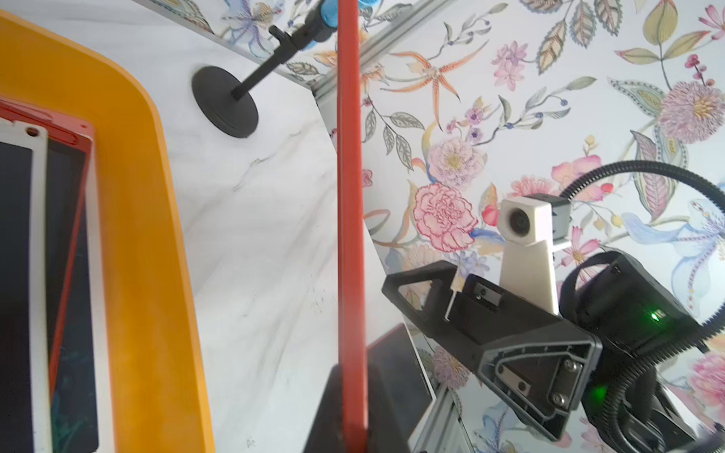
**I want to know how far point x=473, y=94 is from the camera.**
Point x=473, y=94 sits about 736 mm away.

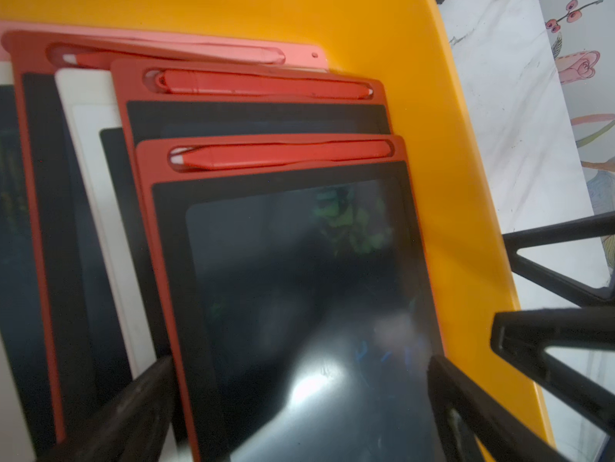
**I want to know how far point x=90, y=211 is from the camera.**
Point x=90, y=211 sits about 91 mm away.

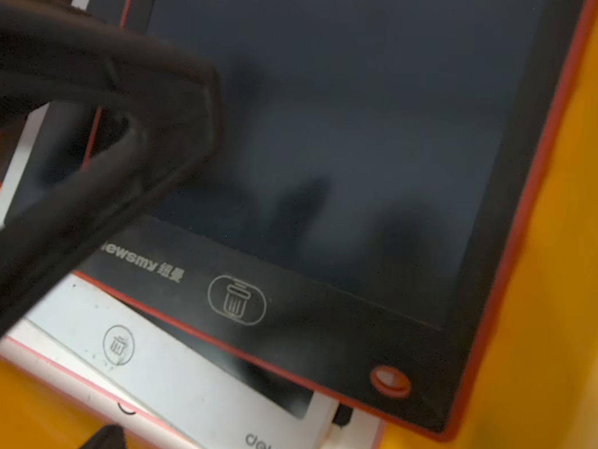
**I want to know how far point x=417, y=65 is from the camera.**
Point x=417, y=65 sits about 104 mm away.

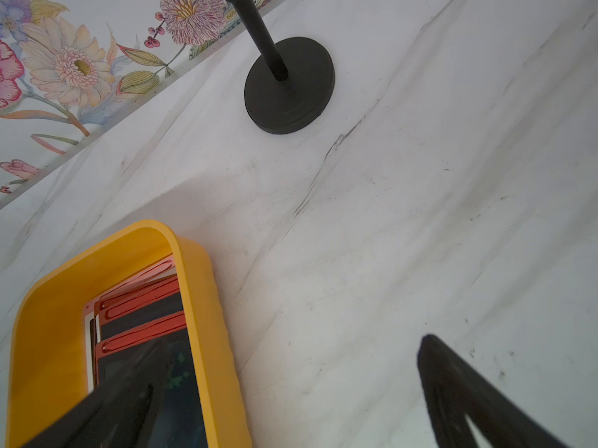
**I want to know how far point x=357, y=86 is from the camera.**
Point x=357, y=86 sits about 273 mm away.

